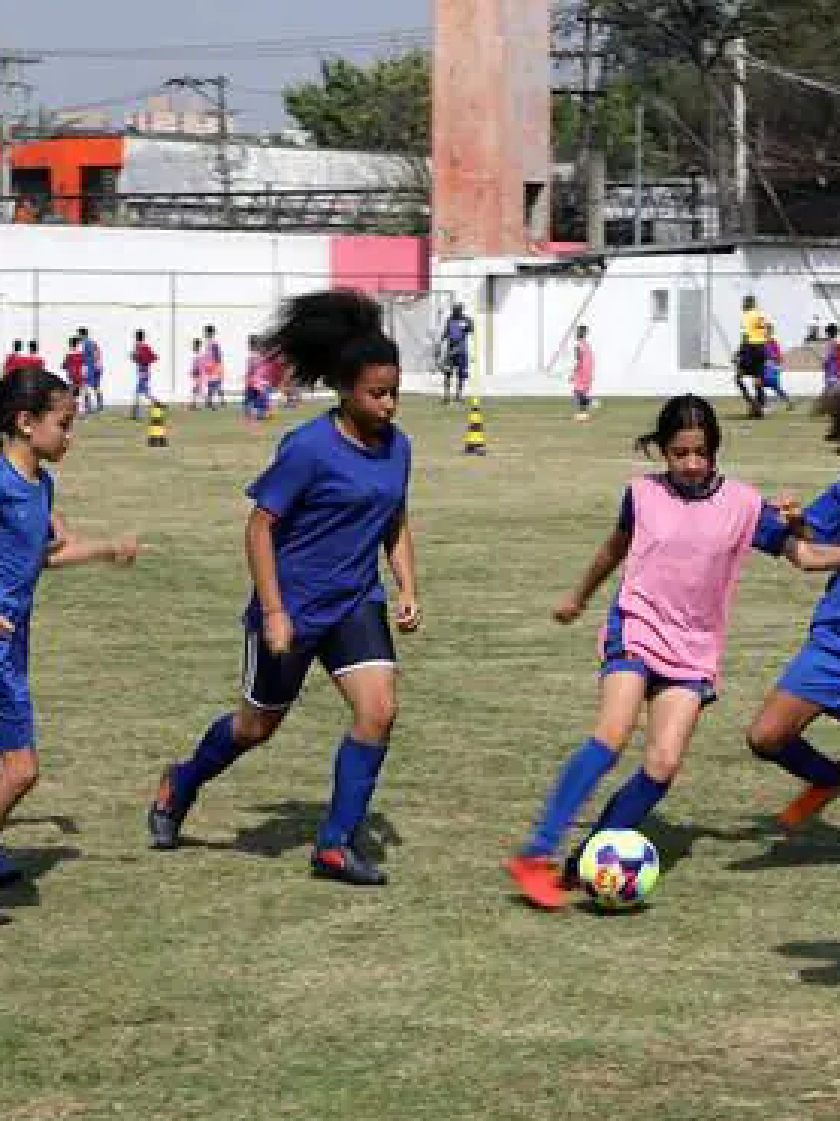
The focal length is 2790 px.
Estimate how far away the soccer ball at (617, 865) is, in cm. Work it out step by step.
Opposite edges: (573, 870), (661, 870)
Actual size ≈ 27.6 cm
Size in pixels = 661 − 573 = 88 px
Distance from the camera = focal length × actual size / size in pixels = 2790 × 27.6 / 88 = 875.0 cm
